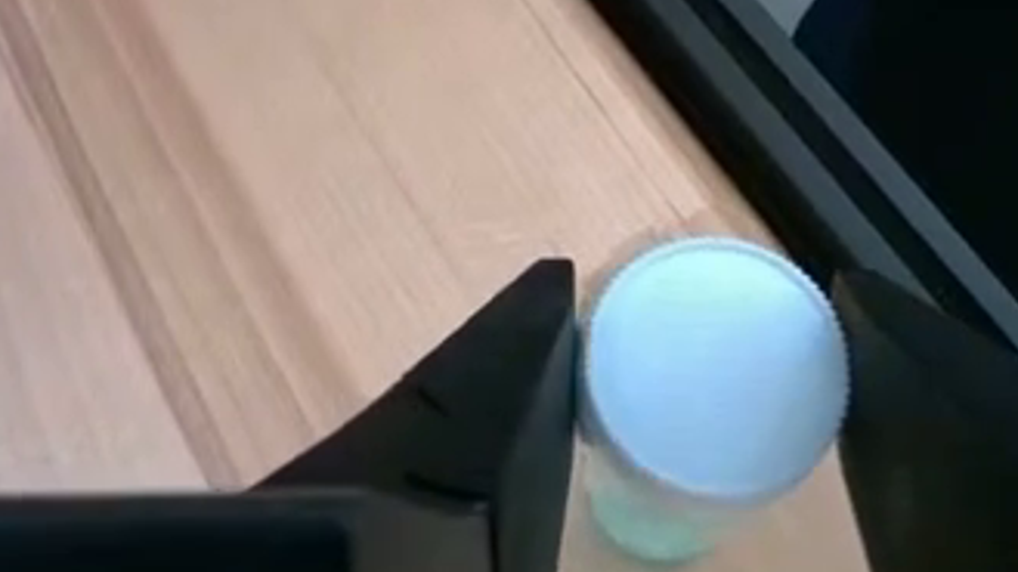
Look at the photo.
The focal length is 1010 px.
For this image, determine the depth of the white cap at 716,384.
It's about 4 in away.
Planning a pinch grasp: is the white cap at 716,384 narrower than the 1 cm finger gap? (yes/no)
no
